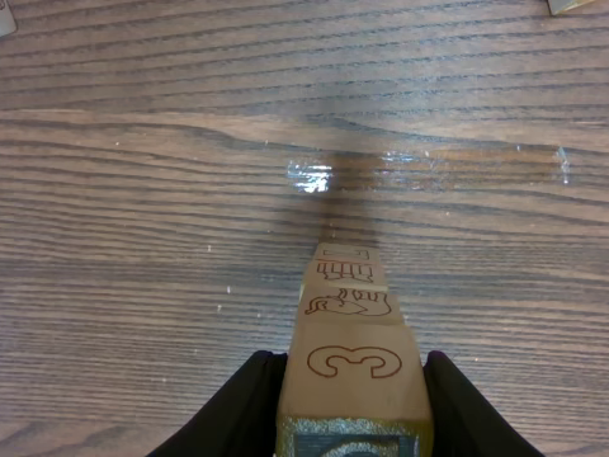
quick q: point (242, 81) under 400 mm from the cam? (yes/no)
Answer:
yes
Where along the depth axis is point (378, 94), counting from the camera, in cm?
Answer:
around 18.5 cm
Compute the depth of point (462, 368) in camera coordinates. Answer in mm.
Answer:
around 203 mm
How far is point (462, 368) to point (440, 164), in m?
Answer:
around 0.104 m
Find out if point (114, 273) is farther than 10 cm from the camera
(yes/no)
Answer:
yes
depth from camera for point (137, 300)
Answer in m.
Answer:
around 0.216 m
